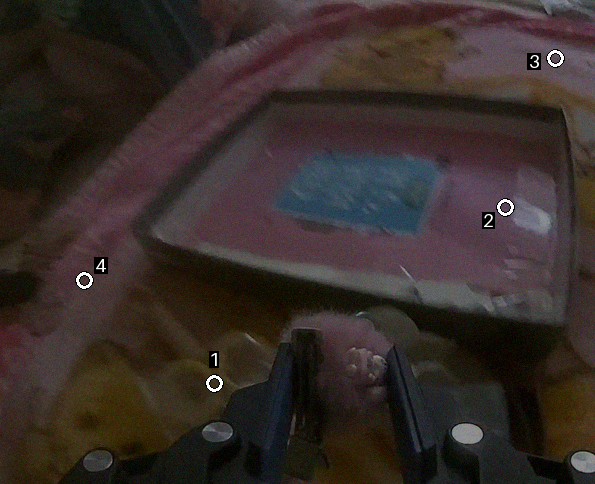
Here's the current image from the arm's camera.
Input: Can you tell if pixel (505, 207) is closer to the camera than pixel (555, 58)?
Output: Yes.
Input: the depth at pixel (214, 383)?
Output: Roughly 201 millimeters.
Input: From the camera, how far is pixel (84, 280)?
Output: Roughly 325 millimeters.
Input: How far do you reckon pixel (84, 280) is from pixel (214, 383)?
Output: Roughly 199 millimeters.
